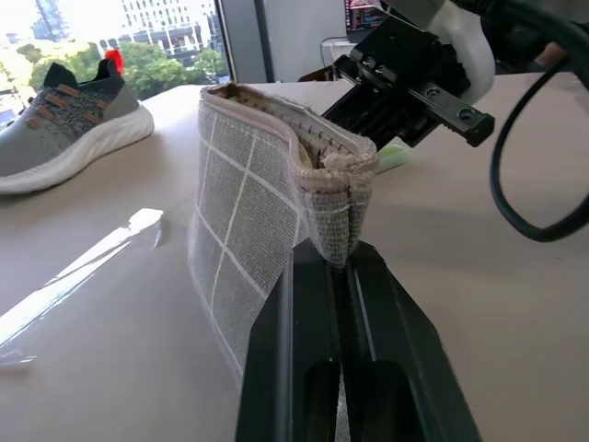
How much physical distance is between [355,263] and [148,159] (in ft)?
1.407

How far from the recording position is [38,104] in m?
0.413

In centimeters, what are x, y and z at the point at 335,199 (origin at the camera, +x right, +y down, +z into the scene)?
(0.8, -0.5, 7.2)

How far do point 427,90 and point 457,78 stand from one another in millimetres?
20

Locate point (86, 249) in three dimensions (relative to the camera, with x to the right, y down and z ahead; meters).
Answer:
(-0.166, 0.018, 0.297)

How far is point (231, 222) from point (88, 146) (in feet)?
1.262

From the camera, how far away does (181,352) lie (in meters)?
0.190

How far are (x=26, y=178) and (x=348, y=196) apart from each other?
449 millimetres

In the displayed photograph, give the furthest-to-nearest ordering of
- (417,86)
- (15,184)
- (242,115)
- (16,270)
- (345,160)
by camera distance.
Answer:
(15,184) → (16,270) → (417,86) → (242,115) → (345,160)

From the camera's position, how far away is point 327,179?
7.1 centimetres

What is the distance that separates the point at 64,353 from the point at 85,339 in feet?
0.038

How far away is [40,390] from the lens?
18.7cm

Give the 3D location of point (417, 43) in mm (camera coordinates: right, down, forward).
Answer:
(61, -89, 175)

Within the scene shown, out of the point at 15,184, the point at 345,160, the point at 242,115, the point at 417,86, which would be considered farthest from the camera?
the point at 15,184

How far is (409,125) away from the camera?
195 mm

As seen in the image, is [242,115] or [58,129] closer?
[242,115]

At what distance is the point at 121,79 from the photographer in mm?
478

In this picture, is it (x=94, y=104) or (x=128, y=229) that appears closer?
(x=128, y=229)

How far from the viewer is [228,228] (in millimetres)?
159

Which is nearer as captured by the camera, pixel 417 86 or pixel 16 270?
pixel 417 86

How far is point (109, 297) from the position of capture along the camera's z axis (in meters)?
0.240

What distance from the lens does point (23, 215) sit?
0.371m
